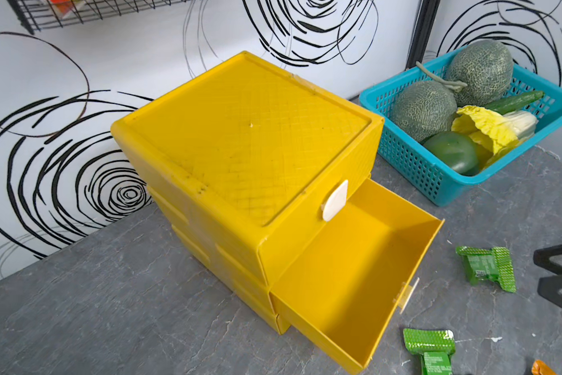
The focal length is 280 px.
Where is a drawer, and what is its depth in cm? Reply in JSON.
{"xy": [337, 291], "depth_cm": 34.2}
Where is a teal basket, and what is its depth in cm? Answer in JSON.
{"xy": [441, 184], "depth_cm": 46.1}
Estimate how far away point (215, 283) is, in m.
0.429
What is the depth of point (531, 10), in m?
0.557
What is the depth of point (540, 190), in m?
0.542
